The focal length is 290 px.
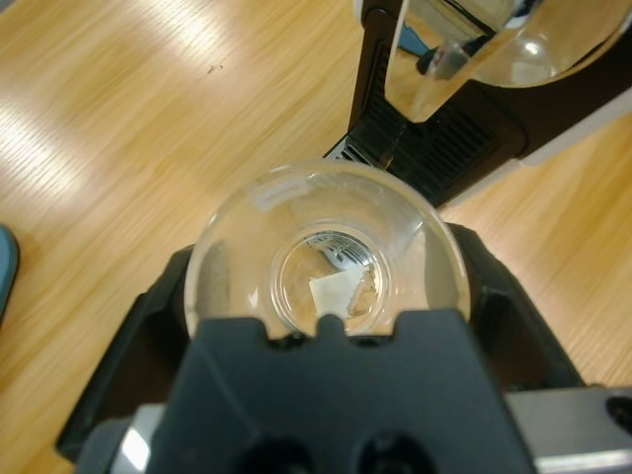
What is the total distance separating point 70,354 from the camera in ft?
0.70

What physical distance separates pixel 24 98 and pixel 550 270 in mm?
455

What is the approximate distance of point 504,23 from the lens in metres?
0.06

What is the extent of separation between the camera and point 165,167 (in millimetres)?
233

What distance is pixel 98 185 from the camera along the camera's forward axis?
9.04 inches

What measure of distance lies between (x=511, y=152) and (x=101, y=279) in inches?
10.72

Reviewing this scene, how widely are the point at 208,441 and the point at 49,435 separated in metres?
0.27

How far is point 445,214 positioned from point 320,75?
156 millimetres

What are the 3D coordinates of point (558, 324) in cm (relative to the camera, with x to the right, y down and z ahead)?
(18.2, 5.3, 22.5)

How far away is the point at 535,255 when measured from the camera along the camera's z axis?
0.23 meters

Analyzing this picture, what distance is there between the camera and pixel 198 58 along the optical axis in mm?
245

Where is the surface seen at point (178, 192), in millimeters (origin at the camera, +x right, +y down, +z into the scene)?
(-114, -50, 231)

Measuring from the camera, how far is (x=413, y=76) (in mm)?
86

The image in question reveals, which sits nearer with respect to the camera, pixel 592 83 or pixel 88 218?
pixel 592 83

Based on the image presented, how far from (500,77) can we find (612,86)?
0.03 meters

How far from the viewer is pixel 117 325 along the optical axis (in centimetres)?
21.7

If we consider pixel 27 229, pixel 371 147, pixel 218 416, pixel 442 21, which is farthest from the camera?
pixel 27 229

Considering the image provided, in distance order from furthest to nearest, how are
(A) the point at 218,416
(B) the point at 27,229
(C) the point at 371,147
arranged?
(B) the point at 27,229, (C) the point at 371,147, (A) the point at 218,416

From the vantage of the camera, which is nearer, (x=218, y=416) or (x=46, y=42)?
(x=218, y=416)

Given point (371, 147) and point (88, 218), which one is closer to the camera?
point (371, 147)

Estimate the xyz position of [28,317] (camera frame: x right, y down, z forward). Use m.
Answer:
(-0.222, 0.046, 0.216)

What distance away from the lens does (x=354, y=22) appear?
0.25 metres

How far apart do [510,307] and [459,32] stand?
0.07m
